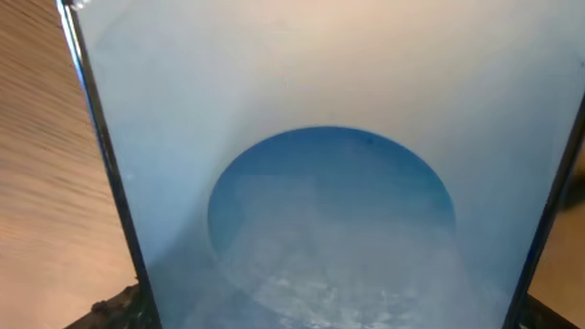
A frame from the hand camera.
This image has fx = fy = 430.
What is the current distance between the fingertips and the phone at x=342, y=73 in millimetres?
Roughly 58 mm
